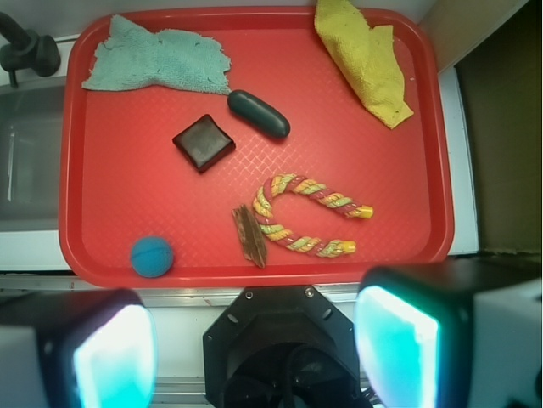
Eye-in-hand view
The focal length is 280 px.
Taking depth into account, the bright red plastic tray near x=128, y=178 and the glossy square block near x=203, y=143 are 9.1 cm apart.
Looking through the camera, the glossy square block near x=203, y=143 is about 28.1 cm away.
The image puts the bright red plastic tray near x=128, y=178 at a depth of 29.6 cm.
Relative to the camera, the ribbed rubber ball near x=151, y=257 sits at a depth of 26.1 cm.
The ribbed rubber ball near x=151, y=257 and pixel x=338, y=209 sit about 18.8 cm from each other.
The mustard-yellow fuzzy terry cloth near x=366, y=58 is at a depth of 28.0 cm.
The direct distance between pixel x=317, y=113 and the mustard-yellow fuzzy terry cloth near x=366, y=58 works out to 7.3 cm.
Measured from the camera, pixel x=187, y=257 is 28.7 cm away.
